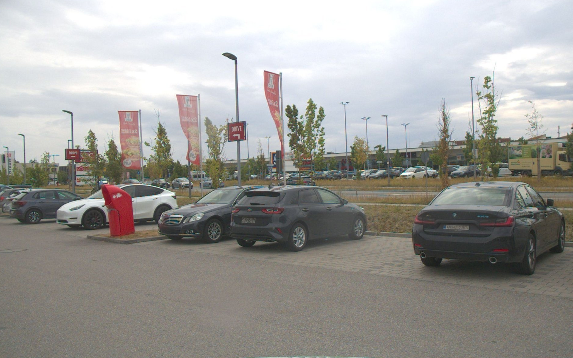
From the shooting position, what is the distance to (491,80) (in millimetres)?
16715

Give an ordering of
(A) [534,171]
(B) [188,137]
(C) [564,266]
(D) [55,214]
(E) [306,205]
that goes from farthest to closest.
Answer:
(A) [534,171] → (B) [188,137] → (D) [55,214] → (E) [306,205] → (C) [564,266]

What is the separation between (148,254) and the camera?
1143 cm

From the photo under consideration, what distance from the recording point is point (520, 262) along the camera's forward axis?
7.60m

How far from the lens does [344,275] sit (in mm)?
8111

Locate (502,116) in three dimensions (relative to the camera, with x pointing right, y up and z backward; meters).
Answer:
(7.37, 2.03, -16.64)

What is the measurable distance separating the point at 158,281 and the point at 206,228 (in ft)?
16.3

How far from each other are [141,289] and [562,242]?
8.13 metres

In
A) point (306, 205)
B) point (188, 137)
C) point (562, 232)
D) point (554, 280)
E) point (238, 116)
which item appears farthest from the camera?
point (188, 137)

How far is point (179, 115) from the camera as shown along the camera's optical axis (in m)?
28.4

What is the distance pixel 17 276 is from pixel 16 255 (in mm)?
3425

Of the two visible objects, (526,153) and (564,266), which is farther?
(526,153)

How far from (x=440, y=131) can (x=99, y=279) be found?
71.2ft

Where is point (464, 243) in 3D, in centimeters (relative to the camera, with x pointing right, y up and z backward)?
(276, -95, -755)

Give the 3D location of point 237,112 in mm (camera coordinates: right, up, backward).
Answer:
(-1801, 2324, -17894)

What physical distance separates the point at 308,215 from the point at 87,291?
5432 millimetres

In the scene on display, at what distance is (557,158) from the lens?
48.0 meters

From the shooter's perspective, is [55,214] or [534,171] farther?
[534,171]

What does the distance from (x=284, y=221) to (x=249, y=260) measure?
1247mm

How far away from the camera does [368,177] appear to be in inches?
2228

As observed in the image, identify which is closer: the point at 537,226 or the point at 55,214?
the point at 537,226

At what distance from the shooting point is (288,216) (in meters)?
10.9

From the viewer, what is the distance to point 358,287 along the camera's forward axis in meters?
7.24
